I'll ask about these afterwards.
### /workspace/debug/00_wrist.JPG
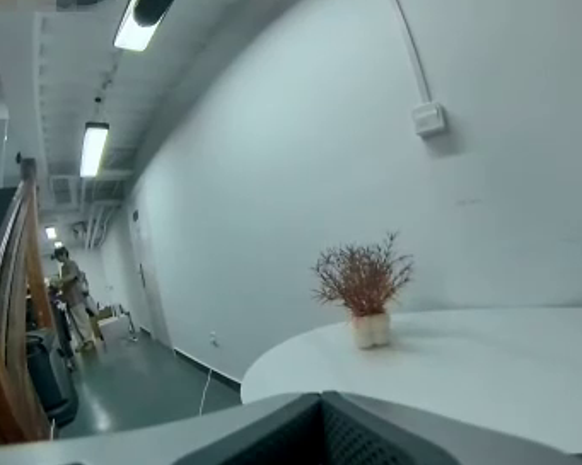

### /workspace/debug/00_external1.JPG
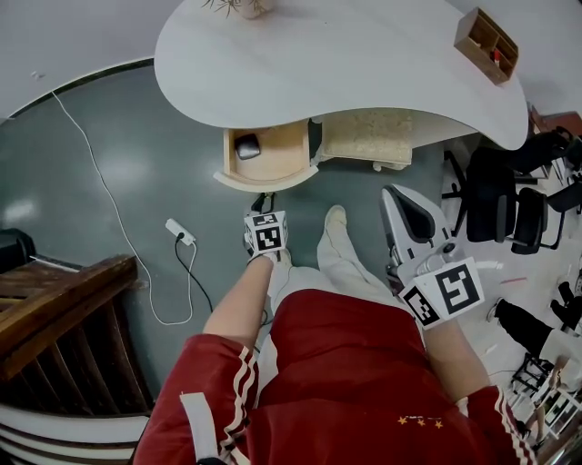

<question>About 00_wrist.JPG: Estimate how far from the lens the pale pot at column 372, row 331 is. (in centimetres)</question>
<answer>About 55 cm.</answer>
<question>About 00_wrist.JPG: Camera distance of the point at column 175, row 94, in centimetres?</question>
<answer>About 213 cm.</answer>
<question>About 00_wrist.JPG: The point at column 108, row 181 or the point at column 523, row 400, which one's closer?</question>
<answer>The point at column 523, row 400.</answer>
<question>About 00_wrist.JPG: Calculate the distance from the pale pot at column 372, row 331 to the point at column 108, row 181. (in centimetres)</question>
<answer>About 440 cm.</answer>
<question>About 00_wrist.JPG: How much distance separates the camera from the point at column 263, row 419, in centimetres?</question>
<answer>About 8 cm.</answer>
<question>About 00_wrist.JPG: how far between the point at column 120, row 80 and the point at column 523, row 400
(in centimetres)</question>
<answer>About 288 cm.</answer>
